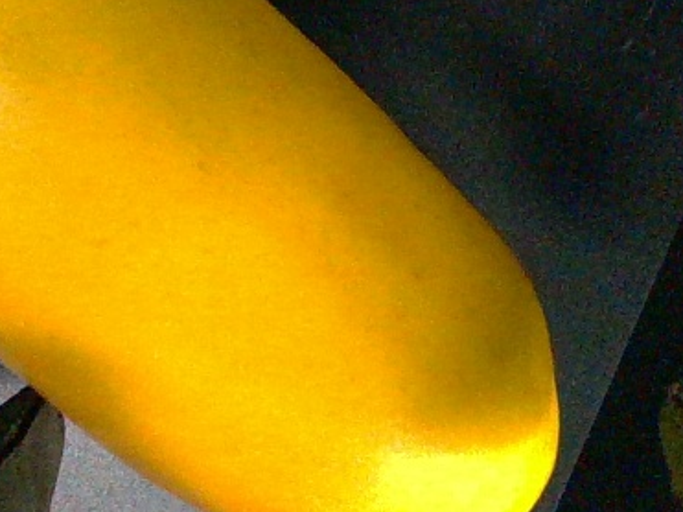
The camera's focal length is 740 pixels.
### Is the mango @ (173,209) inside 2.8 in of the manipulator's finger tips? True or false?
true

